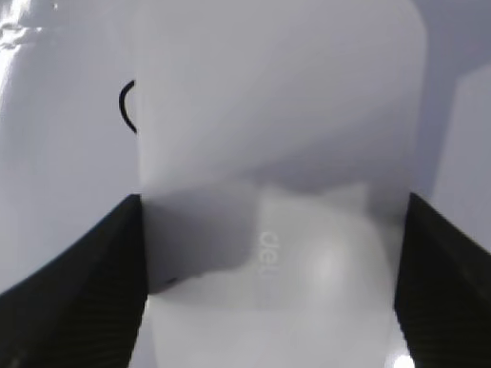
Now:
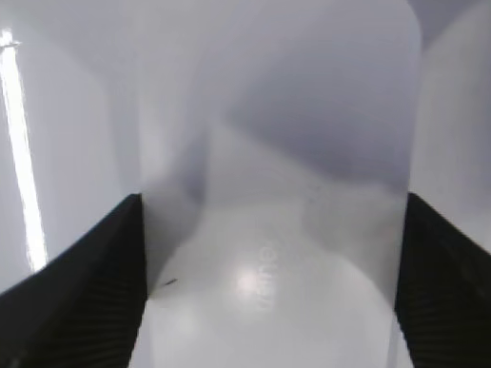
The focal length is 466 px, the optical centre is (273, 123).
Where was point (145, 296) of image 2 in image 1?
on the gripper
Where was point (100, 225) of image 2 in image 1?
on the gripper
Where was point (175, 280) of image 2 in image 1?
moved
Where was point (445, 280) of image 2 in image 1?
on the gripper
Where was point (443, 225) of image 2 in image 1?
on the gripper
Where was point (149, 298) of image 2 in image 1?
moved
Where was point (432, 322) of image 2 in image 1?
on the gripper
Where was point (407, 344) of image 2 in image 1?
on the gripper
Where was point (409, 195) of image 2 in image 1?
on the gripper
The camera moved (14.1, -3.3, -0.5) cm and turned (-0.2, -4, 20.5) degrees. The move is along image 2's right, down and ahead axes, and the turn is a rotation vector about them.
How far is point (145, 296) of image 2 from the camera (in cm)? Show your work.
Same point in image 1: it moves with the camera, so can't triangulate
Depth ≈ 11.0 cm
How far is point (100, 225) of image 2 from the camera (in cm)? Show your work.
Same point in image 1: it moves with the camera, so can't triangulate
Depth ≈ 9.8 cm
